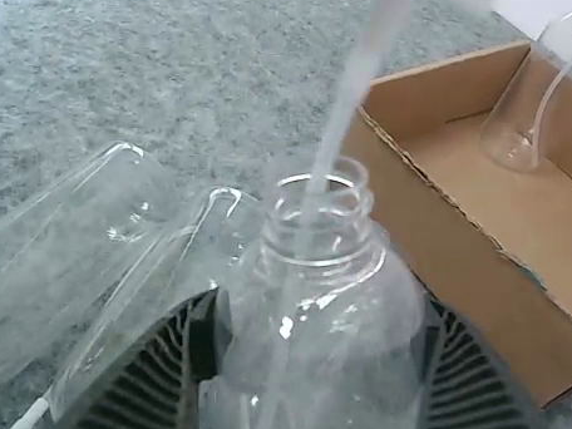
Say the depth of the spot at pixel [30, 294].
Its depth is about 21.6 cm.

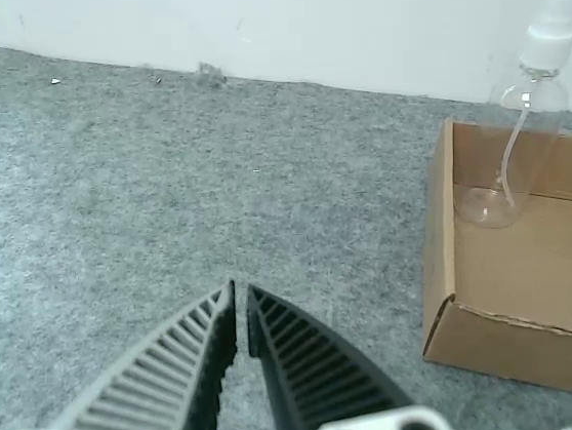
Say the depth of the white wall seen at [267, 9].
Its depth is about 42.6 cm.

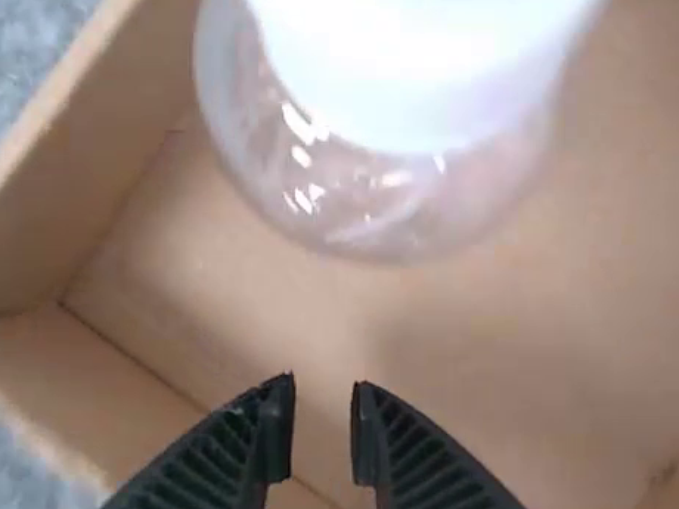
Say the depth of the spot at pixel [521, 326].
Its depth is about 16.8 cm.

